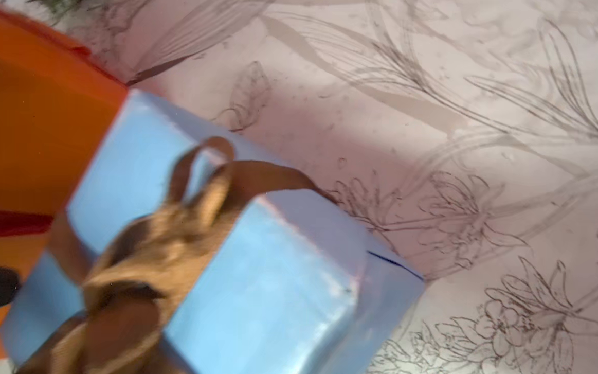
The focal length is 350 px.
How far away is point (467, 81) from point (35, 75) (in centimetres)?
21.6

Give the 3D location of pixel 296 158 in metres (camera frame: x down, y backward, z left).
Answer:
(-0.015, -0.214, 0.000)

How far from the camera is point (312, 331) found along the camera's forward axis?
0.10 metres

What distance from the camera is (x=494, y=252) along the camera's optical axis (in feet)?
0.49

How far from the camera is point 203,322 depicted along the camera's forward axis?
12.2cm

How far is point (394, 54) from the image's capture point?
19.4cm

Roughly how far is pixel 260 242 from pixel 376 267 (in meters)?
0.04

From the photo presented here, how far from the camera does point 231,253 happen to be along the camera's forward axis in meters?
0.12

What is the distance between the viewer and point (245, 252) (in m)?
0.12

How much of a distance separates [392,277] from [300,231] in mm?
42

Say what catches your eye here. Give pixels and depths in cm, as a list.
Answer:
- blue box [277,287]: 11.2 cm

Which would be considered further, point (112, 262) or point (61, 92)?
point (61, 92)

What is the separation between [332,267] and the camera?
0.10 meters

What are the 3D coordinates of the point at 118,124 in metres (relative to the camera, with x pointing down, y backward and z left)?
(-0.024, -0.167, 0.075)

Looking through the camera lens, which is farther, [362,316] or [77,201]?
[77,201]

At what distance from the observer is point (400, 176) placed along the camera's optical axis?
0.18 meters

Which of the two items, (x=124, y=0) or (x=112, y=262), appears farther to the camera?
(x=124, y=0)

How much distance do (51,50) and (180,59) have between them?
0.239ft
